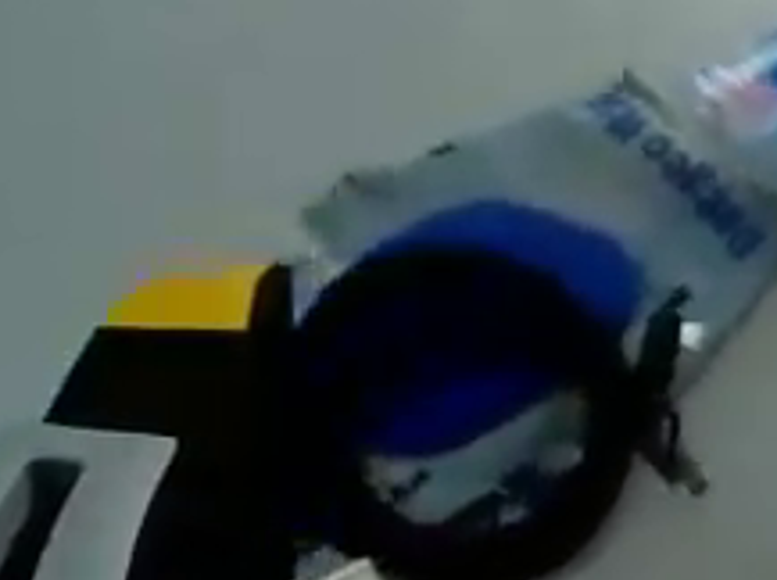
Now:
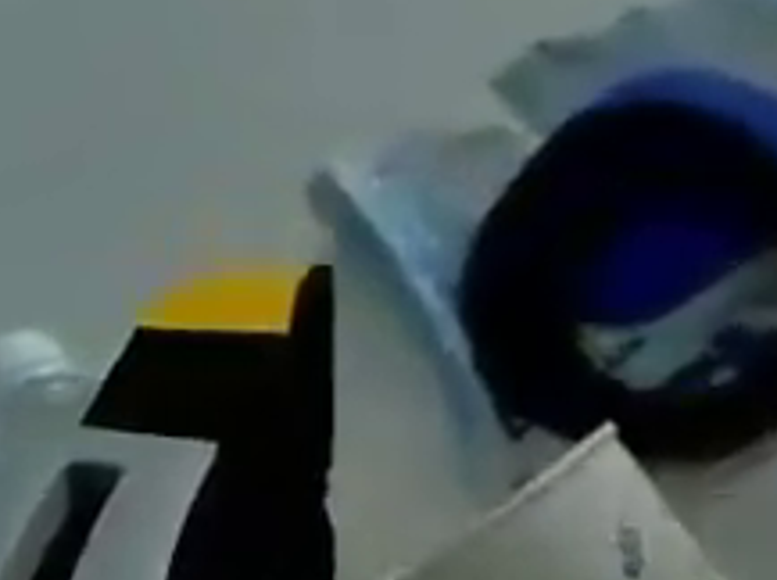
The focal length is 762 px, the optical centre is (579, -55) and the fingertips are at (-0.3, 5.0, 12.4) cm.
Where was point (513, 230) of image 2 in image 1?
[302, 363]
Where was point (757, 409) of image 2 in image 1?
[542, 549]
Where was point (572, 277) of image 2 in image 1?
[360, 410]
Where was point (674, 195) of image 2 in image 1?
[465, 335]
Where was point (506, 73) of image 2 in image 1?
[317, 203]
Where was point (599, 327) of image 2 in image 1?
[388, 458]
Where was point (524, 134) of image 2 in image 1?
[326, 264]
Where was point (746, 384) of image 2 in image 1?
[534, 524]
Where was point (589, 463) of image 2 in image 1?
out of view
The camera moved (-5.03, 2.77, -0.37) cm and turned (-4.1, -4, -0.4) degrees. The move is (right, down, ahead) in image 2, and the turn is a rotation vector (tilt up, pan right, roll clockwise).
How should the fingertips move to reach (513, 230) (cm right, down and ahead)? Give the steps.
Same point in image 1: (302, 363)
Lens distortion: too large to triangulate
Depth ≈ 20.8 cm
Right of the camera ≈ -1.9 cm
Down from the camera ≈ 8.2 cm
Offset = (right, down, depth) - fingertips = (-1.9, 8.2, 20.8) - (-0.3, 5.0, 12.4) = (-1.6, 3.2, 8.4) cm
Would the fingertips close on that exact spot? no
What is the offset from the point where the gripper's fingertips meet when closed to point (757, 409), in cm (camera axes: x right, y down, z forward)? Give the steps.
Same point in image 1: (542, 549)
Lens distortion: too large to triangulate
Depth ≈ 17.7 cm
Right of the camera ≈ 4.9 cm
Down from the camera ≈ 12.8 cm
Offset = (right, down, depth) - fingertips = (4.9, 12.8, 17.7) - (-0.3, 5.0, 12.4) = (5.2, 7.8, 5.3) cm
Would the fingertips close on that exact spot? no
